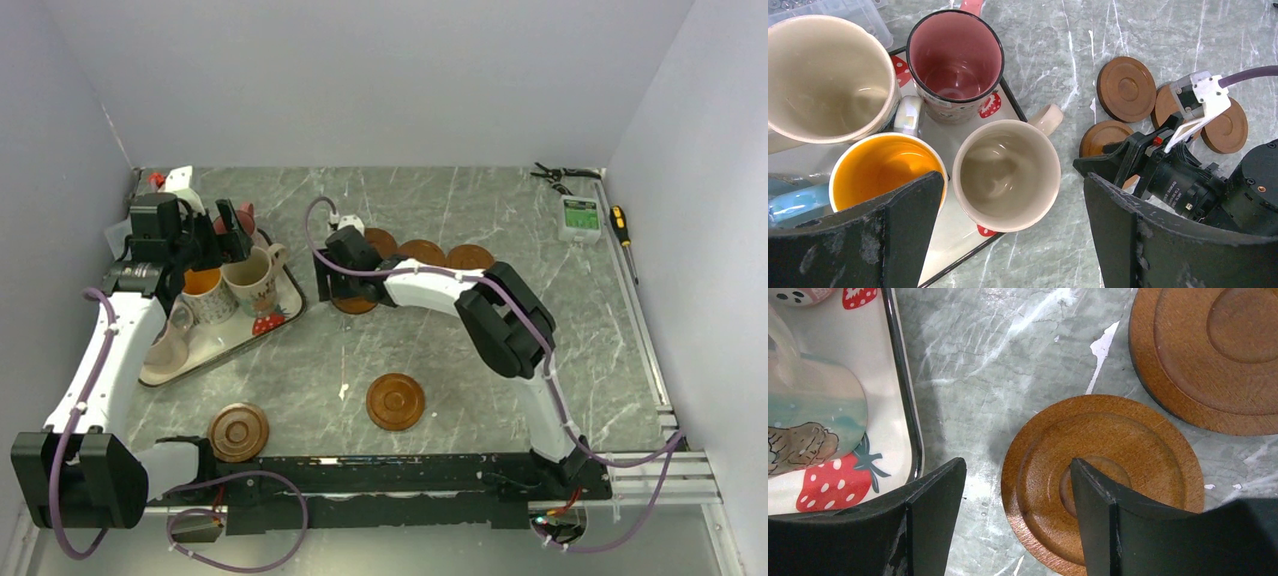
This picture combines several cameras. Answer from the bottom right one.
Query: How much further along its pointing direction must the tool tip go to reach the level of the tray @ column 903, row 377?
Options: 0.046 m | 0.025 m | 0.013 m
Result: 0.046 m
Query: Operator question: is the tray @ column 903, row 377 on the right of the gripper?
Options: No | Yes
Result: No
